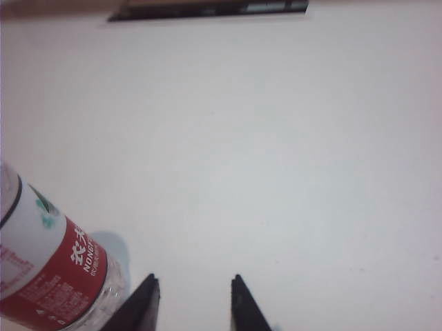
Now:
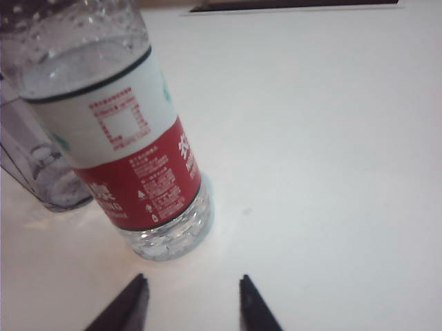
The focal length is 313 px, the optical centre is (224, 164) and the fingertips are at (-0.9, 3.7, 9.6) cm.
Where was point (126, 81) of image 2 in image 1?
out of view
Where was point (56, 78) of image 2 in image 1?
out of view
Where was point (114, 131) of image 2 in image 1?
out of view
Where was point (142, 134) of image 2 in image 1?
[25, 271]
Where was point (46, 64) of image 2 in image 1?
out of view
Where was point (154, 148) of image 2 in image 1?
[42, 276]
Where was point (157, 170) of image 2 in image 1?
[51, 290]
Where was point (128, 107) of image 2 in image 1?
[4, 259]
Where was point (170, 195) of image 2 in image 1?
[71, 301]
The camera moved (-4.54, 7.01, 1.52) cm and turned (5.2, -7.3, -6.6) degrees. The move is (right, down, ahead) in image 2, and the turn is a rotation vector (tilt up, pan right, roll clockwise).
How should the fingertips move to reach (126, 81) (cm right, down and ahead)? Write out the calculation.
Match in image 1: out of view, so can't triangulate
Depth by eye ≈ 12.9 cm
Right of the camera = (x - centre x) * depth / focal length = (126 - 224) * 12.9 / 313 = -4.0 cm
Down from the camera = (y - centre y) * depth / focal length = (81 - 164) * 12.9 / 313 = -3.4 cm
From the fingertips = (right, down, depth) - fingertips = (-4.0, -3.4, 12.9) - (-0.9, 3.7, 9.6) = (-3.1, -7.1, 3.3) cm
Between the fingers? no
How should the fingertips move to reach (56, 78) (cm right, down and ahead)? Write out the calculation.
Match in image 1: out of view, so can't triangulate
Depth by eye ≈ 11.9 cm
Right of the camera = (x - centre x) * depth / focal length = (56 - 224) * 11.9 / 313 = -6.4 cm
Down from the camera = (y - centre y) * depth / focal length = (78 - 164) * 11.9 / 313 = -3.3 cm
From the fingertips = (right, down, depth) - fingertips = (-6.4, -3.3, 11.9) - (-0.9, 3.7, 9.6) = (-5.5, -7.0, 2.3) cm
Between the fingers? no
